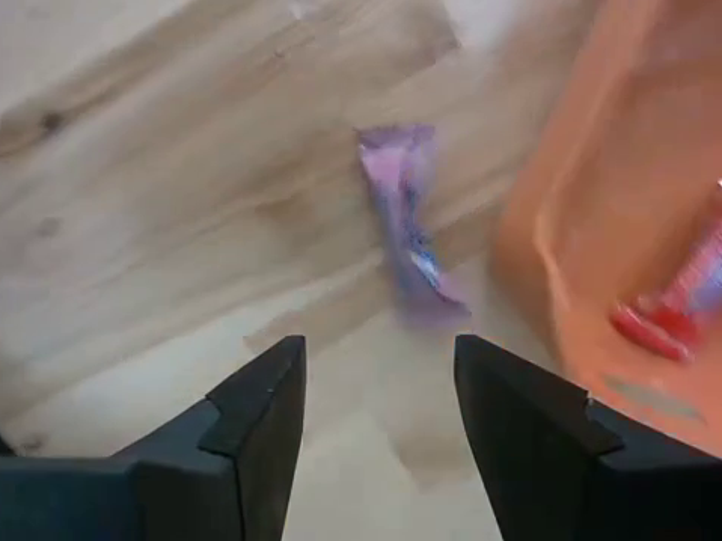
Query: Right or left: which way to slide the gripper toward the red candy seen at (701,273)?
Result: Right
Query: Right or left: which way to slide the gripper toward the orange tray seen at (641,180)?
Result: Right
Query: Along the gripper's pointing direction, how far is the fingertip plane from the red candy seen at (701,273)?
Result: 0.046 m
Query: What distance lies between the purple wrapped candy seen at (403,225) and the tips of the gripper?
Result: 0.058 m
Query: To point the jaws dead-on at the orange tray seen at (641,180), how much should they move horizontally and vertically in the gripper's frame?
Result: 0.084 m right, then 0.031 m up
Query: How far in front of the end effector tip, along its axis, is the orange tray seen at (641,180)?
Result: 0.057 m
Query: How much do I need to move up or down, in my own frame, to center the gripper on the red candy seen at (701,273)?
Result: 0.004 m up
